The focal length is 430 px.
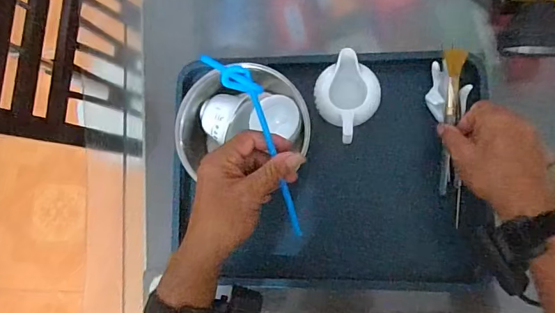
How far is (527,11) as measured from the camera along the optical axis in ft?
1.705

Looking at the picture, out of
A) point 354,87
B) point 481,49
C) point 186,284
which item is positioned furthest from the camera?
point 481,49

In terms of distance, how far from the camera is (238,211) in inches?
15.11

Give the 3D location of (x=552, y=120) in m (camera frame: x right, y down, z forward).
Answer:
(0.504, -0.065, 0.789)

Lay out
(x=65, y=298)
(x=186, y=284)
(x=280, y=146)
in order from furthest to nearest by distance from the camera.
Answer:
1. (x=65, y=298)
2. (x=280, y=146)
3. (x=186, y=284)

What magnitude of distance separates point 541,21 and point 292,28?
0.349 meters

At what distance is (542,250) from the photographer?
14.72 inches

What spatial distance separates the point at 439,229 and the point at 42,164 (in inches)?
53.99

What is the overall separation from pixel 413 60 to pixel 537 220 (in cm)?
25.5

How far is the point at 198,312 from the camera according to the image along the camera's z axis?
377 millimetres

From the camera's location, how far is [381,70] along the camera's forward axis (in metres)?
0.559

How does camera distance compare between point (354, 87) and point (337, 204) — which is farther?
point (337, 204)

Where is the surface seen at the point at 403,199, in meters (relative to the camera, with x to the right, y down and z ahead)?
(0.172, 0.058, 0.588)

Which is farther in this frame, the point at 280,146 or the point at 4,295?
the point at 4,295

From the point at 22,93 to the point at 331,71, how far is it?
0.394m

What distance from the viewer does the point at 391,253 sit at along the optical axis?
0.600m

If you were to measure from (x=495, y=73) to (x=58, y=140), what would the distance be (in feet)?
2.124

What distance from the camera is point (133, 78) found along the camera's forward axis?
2.118 feet

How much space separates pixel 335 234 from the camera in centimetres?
59.4

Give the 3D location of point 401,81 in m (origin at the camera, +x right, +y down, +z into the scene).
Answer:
(0.162, -0.098, 0.560)

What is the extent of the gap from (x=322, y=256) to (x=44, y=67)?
17.95 inches

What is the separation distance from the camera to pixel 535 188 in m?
0.396

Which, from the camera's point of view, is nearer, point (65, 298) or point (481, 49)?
point (481, 49)
